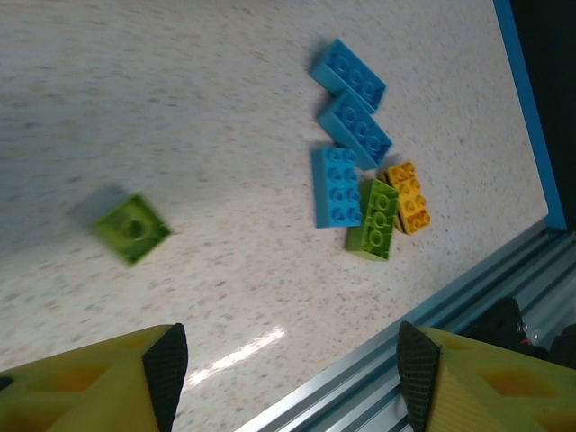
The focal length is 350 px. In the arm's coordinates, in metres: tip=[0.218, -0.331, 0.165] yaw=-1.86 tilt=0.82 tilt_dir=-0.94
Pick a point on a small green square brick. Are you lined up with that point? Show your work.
Small green square brick: at (131, 229)
Spot straight below the gripper: (163, 298)
Error right in the image: about -0.025 m
Error up in the image: about 0.041 m
Image right, in the arm's axes = (cos(yaw), sin(yaw)) = (cos(-1.86), sin(-1.86)) = (-0.285, -0.958)
Image up, in the arm's axes = (-sin(yaw), cos(yaw)) = (0.958, -0.285)
Move = error right * image right + error up * image up = -0.025 * (-0.285, -0.958) + 0.041 * (0.958, -0.285) = (0.046, 0.012) m
Goal = tip + move = (0.218, -0.331) + (0.046, 0.012) = (0.264, -0.319) m
Distance to move = sqrt(0.046^2 + 0.012^2) = 0.048 m
Lined up (within 0.02 m)? 0.048 >= 0.02, so no
